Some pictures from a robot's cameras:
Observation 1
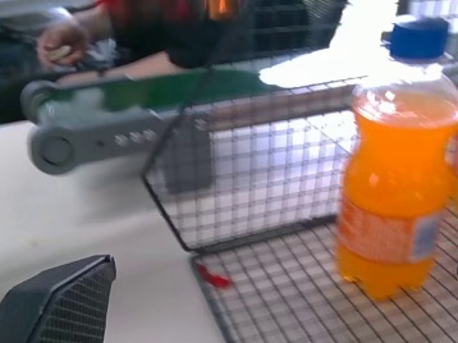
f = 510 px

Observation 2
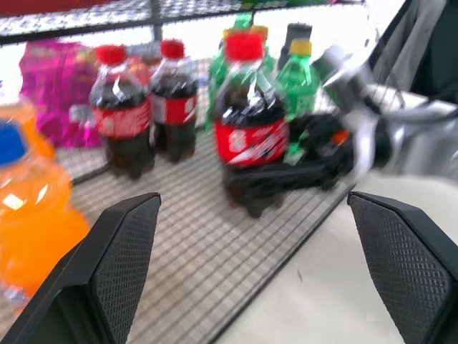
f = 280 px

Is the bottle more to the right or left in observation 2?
left
